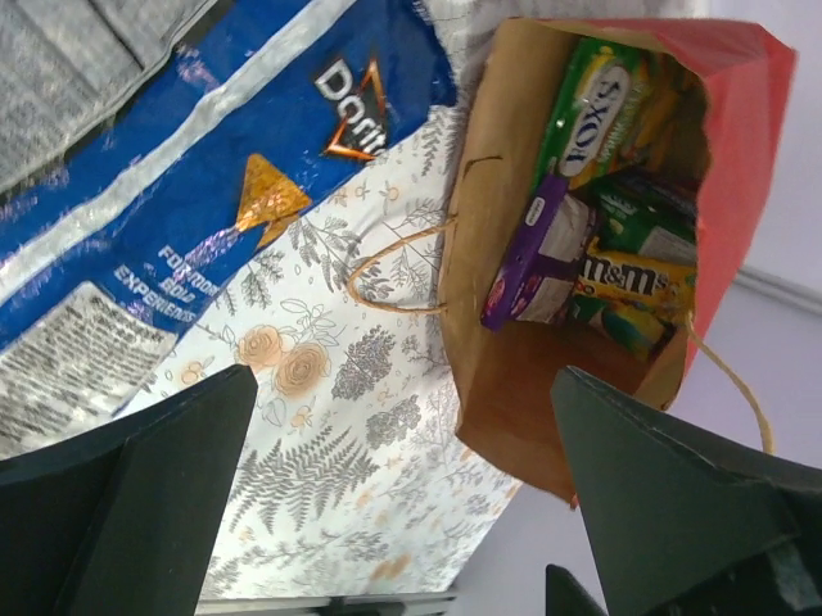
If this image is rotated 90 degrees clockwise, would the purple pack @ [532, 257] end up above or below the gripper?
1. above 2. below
2
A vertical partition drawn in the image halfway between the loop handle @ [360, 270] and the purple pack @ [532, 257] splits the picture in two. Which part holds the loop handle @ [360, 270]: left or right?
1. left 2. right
1
